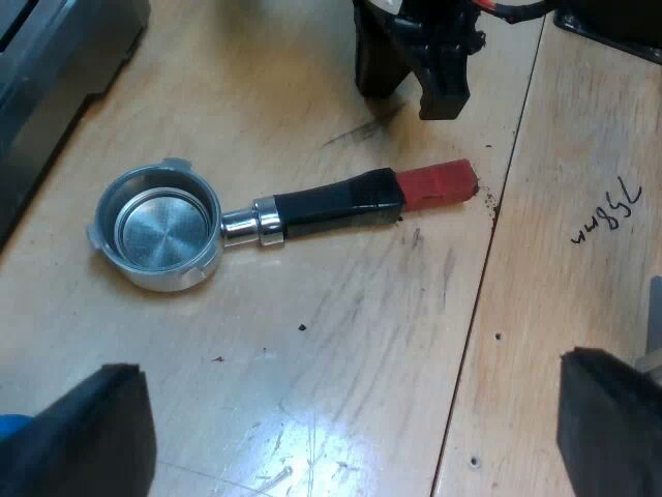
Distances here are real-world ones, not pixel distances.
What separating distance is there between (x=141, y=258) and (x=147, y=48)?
15.5cm

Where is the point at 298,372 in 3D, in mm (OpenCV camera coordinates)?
(-21, 56, 327)

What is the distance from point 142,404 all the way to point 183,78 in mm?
316

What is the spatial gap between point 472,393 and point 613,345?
3.63 inches

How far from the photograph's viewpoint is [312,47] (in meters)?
0.418

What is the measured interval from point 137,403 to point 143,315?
22.4 cm

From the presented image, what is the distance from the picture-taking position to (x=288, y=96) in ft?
1.307

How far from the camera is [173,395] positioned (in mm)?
312

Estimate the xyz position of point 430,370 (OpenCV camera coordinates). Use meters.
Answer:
(0.050, 0.057, 0.339)

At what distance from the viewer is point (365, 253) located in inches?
14.24

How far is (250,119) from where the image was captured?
387 millimetres

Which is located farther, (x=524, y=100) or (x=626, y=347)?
(x=524, y=100)

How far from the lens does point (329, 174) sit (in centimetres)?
38.0

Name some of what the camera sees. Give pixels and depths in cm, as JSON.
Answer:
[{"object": "metal holder", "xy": [160, 228], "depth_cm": 32.5}, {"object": "scratched wooden table", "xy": [341, 352], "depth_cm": 33.5}]

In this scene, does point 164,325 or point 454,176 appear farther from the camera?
point 454,176

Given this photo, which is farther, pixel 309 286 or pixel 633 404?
pixel 309 286

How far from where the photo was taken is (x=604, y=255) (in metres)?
0.385

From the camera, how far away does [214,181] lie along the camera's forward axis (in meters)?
0.365
